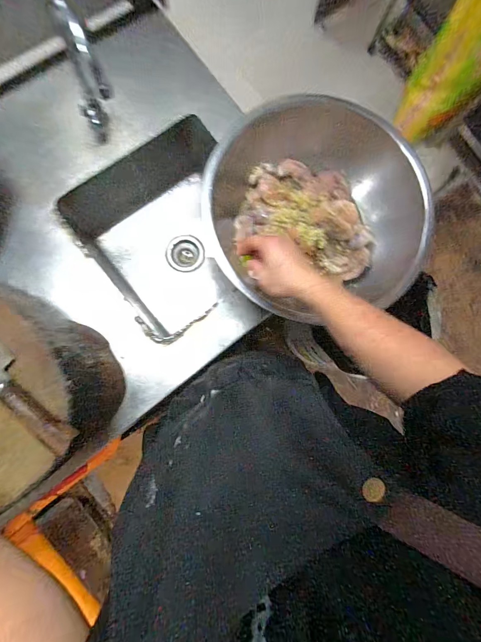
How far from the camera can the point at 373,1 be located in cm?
182.3

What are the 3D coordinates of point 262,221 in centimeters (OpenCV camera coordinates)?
(4.8, -21.1, 64.8)

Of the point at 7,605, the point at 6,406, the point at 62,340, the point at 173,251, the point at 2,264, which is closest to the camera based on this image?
the point at 7,605

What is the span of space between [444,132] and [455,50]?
384 mm

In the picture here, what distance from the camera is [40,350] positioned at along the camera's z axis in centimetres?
46.5

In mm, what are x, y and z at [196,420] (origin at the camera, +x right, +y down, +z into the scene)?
(-57, 129, 392)

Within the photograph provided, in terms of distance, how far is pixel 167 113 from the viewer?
811 mm

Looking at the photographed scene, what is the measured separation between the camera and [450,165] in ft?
5.951

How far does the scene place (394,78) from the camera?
79.65 inches

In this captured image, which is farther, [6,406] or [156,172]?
[156,172]

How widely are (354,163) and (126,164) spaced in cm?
55.0

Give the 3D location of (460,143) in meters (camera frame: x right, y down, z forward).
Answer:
(1.241, -1.002, 1.720)

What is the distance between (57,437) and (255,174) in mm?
623

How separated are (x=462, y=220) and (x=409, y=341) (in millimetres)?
2111

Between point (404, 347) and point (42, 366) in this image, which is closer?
point (404, 347)

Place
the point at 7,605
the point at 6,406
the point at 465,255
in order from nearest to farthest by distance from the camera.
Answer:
the point at 7,605 < the point at 6,406 < the point at 465,255

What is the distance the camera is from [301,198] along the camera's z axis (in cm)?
69.3

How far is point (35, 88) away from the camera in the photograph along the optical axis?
70.6 cm

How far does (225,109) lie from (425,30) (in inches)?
71.83

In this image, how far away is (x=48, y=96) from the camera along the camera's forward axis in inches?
28.51

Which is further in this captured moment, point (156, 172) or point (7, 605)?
point (156, 172)

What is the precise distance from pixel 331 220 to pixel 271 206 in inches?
5.37

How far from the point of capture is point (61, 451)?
42.1 cm
